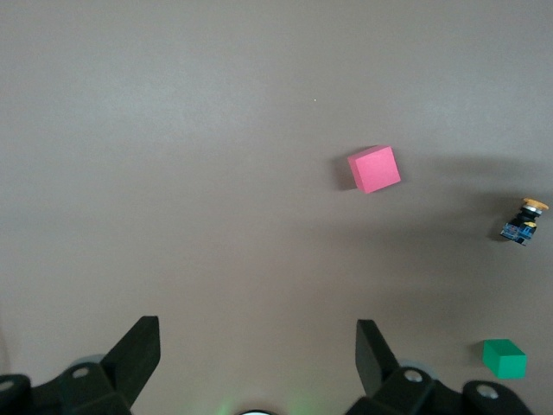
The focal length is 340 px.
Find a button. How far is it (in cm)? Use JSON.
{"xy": [522, 221], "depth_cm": 58.2}
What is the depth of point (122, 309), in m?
0.656
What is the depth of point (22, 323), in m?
0.665
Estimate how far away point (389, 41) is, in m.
0.545
